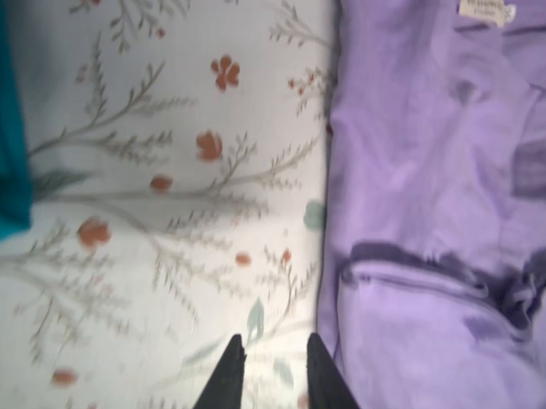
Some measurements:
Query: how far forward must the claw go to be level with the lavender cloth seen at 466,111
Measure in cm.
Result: About 9.9 cm, forward only.
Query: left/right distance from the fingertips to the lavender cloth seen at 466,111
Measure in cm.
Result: For the lavender cloth seen at 466,111: 12.4 cm to the right.
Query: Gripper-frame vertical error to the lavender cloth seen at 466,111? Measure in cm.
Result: The gripper's vertical error to the lavender cloth seen at 466,111, expressed in its own frame, is 7.4 cm up.
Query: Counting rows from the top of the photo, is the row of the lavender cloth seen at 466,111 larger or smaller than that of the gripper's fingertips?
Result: The row number is smaller for the lavender cloth seen at 466,111.
